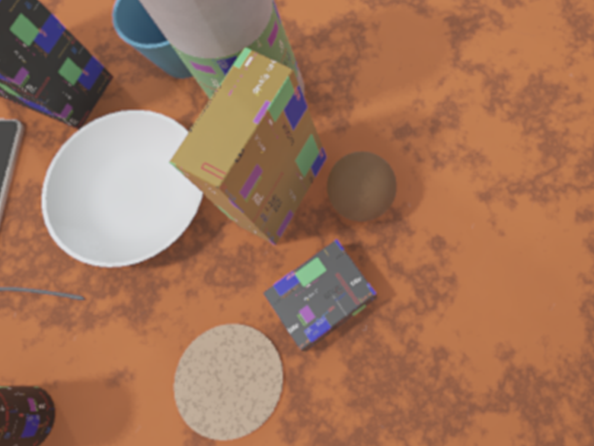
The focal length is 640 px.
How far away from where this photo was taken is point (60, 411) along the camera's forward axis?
59.9 cm

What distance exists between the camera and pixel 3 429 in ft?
1.725

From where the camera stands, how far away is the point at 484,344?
0.546 meters

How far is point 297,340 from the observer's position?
1.793 ft

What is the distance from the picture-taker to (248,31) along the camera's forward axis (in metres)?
0.464

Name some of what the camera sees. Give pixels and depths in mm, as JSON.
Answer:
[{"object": "box", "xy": [319, 296], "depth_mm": 552}, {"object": "ball", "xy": [364, 188], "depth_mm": 535}]

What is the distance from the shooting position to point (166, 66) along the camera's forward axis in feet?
2.046

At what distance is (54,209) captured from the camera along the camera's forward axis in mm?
614

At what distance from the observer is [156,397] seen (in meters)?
0.587
